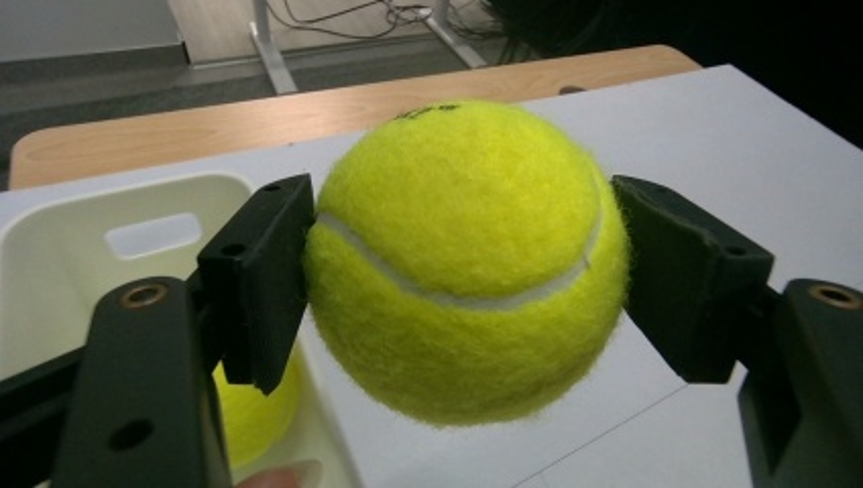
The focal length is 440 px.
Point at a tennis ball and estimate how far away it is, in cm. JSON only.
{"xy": [465, 259], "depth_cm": 6.2}
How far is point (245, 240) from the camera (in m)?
0.073
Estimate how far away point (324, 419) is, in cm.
15.1
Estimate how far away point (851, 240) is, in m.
0.401
